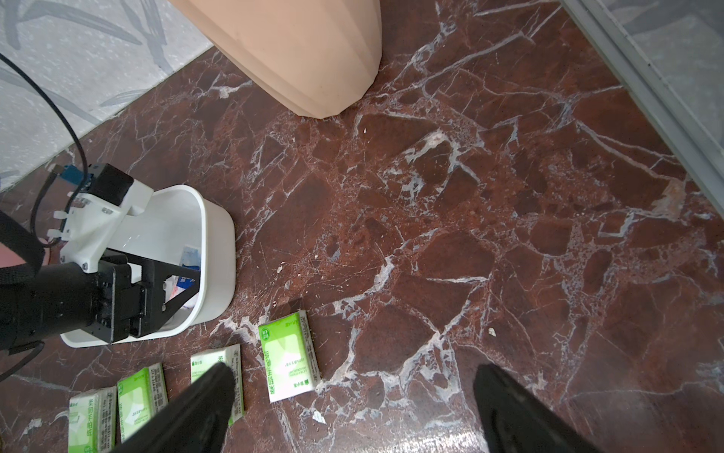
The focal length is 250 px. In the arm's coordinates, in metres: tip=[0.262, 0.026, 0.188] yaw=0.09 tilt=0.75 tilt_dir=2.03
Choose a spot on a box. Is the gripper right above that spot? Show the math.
Box: pixel (290, 359)
Spot straight below the gripper: (410, 320)
Offset right in the picture ≈ -0.122 m
Offset up in the picture ≈ -0.038 m
Picture right, in the arm's axes = (cos(yaw), sin(yaw)) = (cos(0.09), sin(0.09)) = (0.996, 0.090)
Picture up, in the arm's axes = (-sin(yaw), cos(yaw)) = (-0.090, 0.996)
Move = offset right × picture right + offset up × picture up = -0.122 × (0.996, 0.090) + (-0.038) × (-0.090, 0.996) = (-0.118, -0.049) m
Target = tip + move = (0.262, 0.026) + (-0.118, -0.049) = (0.144, -0.023) m
Distance to move = √((-0.118)² + (-0.049)²) = 0.128 m
Lined up (within 0.02 m)? 0.128 ≥ 0.02, so no
